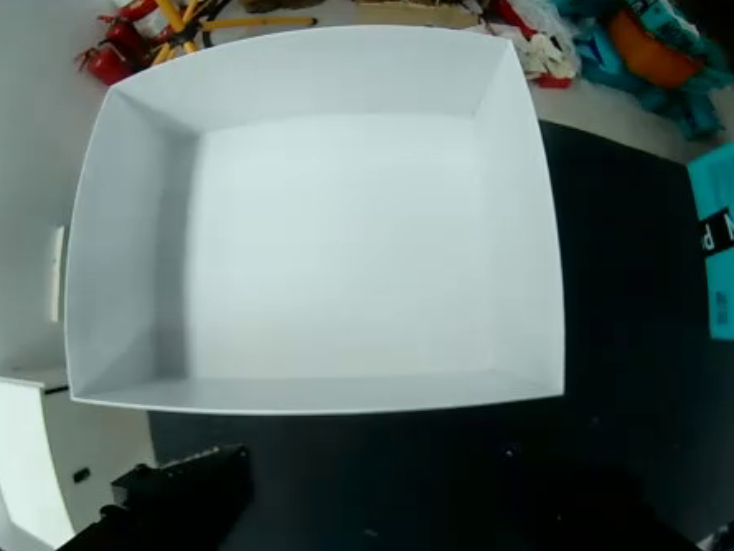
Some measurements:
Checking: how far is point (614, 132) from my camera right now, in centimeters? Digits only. 117.1
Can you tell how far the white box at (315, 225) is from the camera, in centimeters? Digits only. 35.4
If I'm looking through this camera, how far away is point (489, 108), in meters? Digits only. 0.313
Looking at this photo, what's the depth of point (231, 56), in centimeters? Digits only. 25.3
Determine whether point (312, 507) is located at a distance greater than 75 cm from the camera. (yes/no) No
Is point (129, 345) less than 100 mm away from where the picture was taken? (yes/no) No
